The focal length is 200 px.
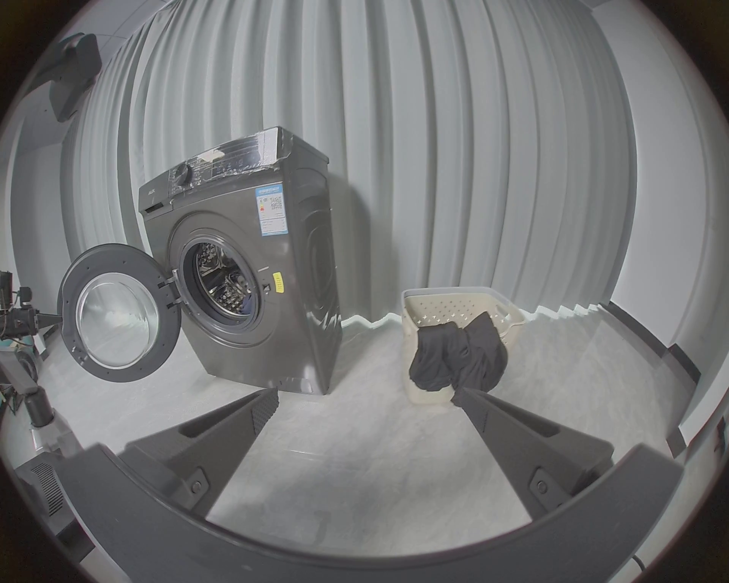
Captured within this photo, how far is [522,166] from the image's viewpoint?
2.341 feet

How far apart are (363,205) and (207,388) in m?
1.092

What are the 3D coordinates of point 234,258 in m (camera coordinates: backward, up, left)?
(-0.454, 0.084, 0.342)

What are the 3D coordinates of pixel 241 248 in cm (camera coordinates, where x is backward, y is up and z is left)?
(-44.9, 10.8, 31.8)

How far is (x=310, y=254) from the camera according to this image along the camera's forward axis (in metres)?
0.534

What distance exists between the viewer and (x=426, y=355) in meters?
0.462

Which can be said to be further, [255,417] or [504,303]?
[504,303]

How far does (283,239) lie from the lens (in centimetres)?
42.2

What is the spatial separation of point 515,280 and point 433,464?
99.3 centimetres

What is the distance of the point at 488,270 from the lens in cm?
94.8

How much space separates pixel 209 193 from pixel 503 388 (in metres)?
1.175

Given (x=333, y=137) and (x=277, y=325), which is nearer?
(x=277, y=325)

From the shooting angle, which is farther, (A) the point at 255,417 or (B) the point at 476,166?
(B) the point at 476,166

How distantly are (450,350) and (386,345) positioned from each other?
0.519 metres

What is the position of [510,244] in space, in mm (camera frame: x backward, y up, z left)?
(-900, 251, -782)

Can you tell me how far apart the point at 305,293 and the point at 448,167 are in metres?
0.826

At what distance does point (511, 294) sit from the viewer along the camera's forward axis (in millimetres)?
977

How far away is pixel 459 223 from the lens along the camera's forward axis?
835 mm

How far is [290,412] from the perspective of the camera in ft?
2.045

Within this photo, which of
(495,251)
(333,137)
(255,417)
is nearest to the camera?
(255,417)

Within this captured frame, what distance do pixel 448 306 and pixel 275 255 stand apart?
622 mm

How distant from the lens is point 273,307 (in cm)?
51.3

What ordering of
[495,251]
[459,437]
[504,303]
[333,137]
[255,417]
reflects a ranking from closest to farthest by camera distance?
[255,417], [459,437], [504,303], [333,137], [495,251]
